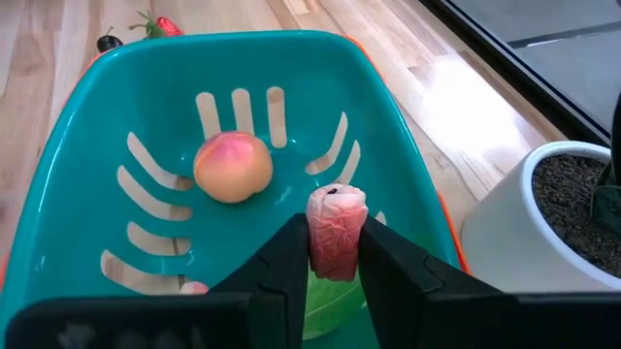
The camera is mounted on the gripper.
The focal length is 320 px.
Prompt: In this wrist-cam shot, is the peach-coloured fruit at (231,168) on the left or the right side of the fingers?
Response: Left.

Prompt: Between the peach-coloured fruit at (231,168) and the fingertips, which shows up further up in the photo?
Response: The peach-coloured fruit at (231,168).

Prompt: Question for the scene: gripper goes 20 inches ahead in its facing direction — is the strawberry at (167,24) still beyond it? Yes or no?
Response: No.

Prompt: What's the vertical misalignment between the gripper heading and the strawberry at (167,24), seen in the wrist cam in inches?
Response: Up 3.4 inches.

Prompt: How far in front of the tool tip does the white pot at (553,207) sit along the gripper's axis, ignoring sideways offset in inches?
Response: 2.1 inches.

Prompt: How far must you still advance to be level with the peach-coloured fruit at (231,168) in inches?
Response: 3.7 inches.

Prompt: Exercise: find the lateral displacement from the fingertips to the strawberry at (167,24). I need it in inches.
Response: Left 5.8 inches.

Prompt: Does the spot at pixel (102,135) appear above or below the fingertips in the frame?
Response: Above.

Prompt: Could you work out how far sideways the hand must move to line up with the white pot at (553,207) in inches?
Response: Right 4.8 inches.

